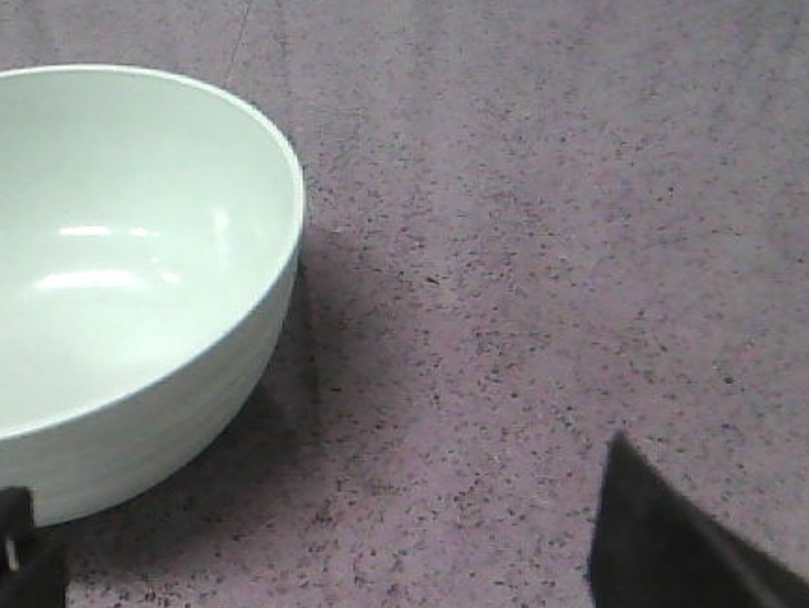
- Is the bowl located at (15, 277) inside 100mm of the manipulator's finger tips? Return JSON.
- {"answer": false}
